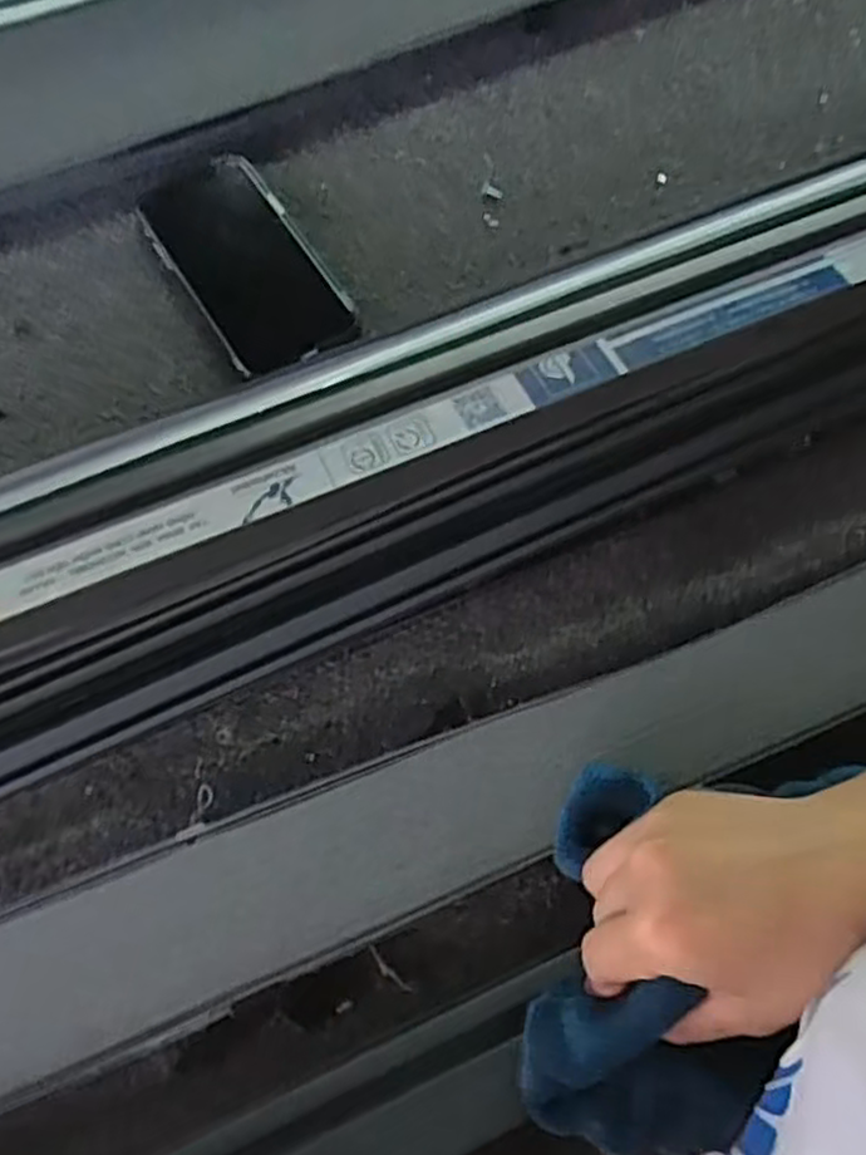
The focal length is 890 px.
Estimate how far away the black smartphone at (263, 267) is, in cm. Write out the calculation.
Opposite edges: (185, 174), (309, 358)
Real size across the view: about 12.5 cm
Apparent size = sqrt((309 - 185)^2 + (358 - 174)^2) = 222 px
Depth = focal length * real size / apparent size = 890 * 12.5 / 222 = 50.1 cm
